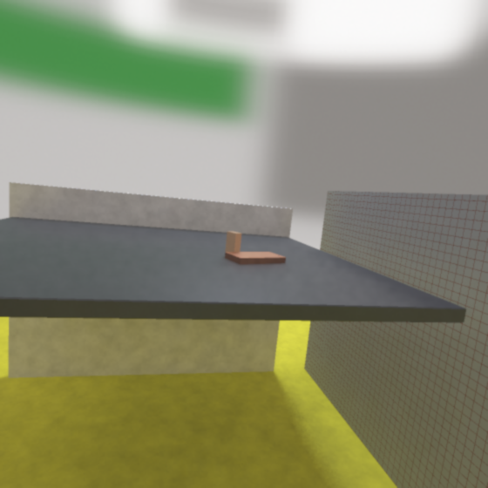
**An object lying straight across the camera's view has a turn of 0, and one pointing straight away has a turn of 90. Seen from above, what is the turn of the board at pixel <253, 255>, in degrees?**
32

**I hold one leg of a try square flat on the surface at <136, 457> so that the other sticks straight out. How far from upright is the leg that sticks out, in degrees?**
0

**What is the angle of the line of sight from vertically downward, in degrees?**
82

